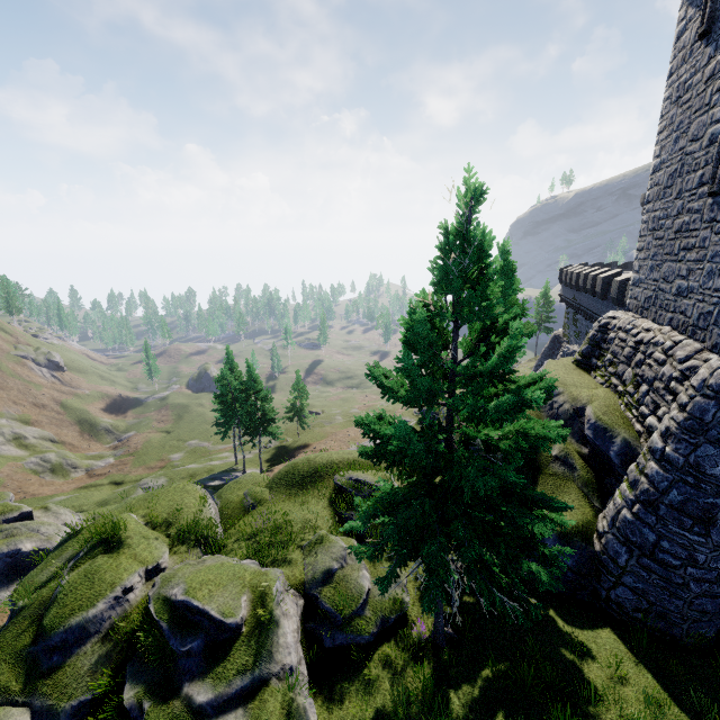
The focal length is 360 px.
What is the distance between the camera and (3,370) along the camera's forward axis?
221ft

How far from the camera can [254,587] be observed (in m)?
10.6

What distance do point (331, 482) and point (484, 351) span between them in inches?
509

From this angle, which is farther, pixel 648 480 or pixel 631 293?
pixel 631 293

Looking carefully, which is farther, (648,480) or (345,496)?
(345,496)

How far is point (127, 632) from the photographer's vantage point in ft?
34.6

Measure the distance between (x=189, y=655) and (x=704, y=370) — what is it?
639 inches

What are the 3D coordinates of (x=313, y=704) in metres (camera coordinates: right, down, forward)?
(-1.15, 8.52, 8.90)

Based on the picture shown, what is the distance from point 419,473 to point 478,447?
9.68m

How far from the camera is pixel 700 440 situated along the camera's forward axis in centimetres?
996

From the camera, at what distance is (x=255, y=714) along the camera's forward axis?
27.1ft

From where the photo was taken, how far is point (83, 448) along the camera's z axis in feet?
209

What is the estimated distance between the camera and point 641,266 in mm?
16781

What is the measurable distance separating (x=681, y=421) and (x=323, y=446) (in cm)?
4048

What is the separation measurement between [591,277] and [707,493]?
25317 millimetres

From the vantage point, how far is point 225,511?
1897 cm

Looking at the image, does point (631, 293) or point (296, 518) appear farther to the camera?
point (631, 293)

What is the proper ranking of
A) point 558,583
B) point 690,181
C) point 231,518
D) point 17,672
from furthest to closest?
1. point 231,518
2. point 690,181
3. point 17,672
4. point 558,583

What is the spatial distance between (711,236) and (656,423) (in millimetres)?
6268

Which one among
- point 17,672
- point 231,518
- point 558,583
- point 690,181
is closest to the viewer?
point 558,583

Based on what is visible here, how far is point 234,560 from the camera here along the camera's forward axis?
12227 mm

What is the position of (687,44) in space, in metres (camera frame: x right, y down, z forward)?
(12.77, -12.29, 14.02)

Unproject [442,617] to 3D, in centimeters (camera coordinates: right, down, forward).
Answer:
(246, 764, 1070)
